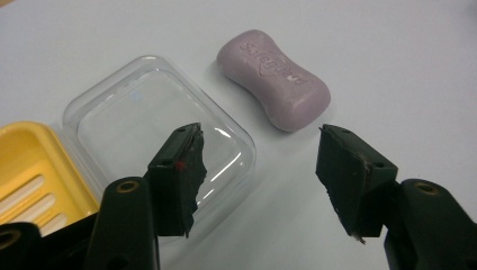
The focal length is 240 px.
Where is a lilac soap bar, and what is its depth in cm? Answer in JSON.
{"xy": [290, 92], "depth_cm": 16.8}
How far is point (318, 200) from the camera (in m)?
0.168
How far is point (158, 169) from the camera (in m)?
0.071
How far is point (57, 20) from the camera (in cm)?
24.1
